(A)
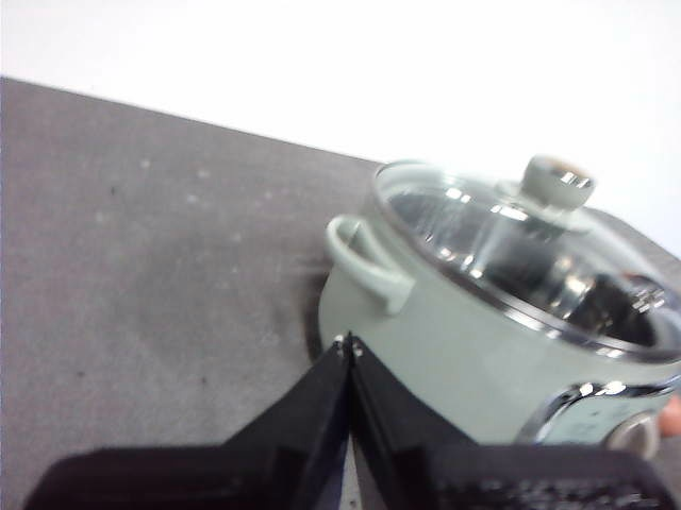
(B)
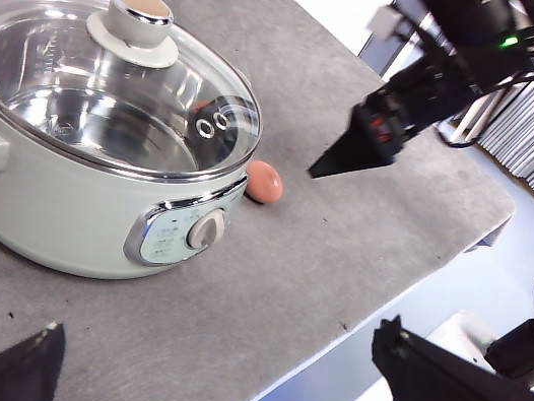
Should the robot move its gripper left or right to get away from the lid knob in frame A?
Left.
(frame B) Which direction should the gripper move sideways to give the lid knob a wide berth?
Right.
